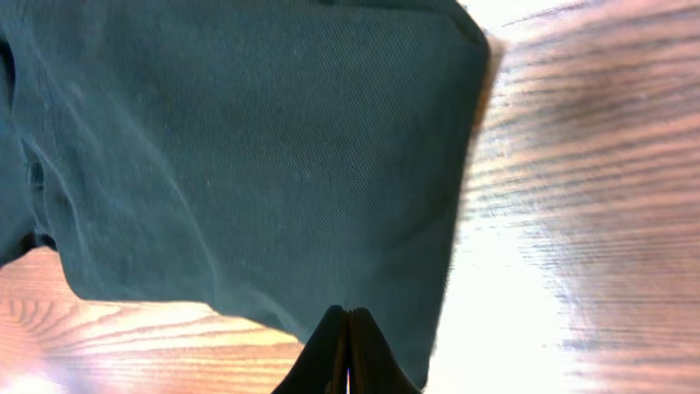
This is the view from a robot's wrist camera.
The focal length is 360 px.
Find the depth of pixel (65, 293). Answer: Approx. 32.0 cm.
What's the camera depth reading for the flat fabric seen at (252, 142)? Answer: Approx. 14.8 cm.
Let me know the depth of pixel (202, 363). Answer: Approx. 26.3 cm.
